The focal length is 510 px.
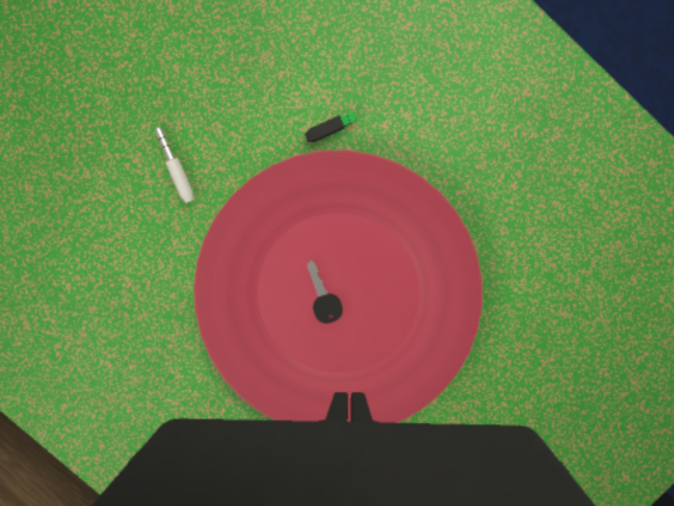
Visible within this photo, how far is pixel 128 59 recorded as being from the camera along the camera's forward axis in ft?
1.478

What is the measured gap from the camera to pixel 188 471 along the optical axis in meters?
0.094

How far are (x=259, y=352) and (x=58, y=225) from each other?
21.3 cm

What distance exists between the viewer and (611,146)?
440 mm

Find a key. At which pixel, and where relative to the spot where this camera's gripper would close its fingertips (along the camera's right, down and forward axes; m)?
(325, 300), offset (-0.014, -0.011, 0.289)

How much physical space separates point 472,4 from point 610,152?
0.174 metres

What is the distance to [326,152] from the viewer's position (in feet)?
1.425

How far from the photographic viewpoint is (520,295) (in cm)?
45.6

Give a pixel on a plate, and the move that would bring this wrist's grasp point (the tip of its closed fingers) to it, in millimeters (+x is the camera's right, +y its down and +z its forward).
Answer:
[362, 260], offset (19, -46, 287)

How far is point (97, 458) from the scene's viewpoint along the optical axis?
48.8 cm

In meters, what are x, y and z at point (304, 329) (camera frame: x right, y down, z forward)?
(-0.029, 0.069, 0.463)

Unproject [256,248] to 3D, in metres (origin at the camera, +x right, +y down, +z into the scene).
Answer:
(-0.071, -0.004, 0.454)

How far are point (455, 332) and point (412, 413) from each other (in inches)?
3.24

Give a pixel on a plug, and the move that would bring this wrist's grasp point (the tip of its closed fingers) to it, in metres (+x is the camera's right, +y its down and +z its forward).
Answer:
[329,127], offset (-0.010, -0.160, 0.270)

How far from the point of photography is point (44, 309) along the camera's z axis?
47.6 cm

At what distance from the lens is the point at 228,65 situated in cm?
44.7

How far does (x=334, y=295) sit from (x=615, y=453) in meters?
0.298
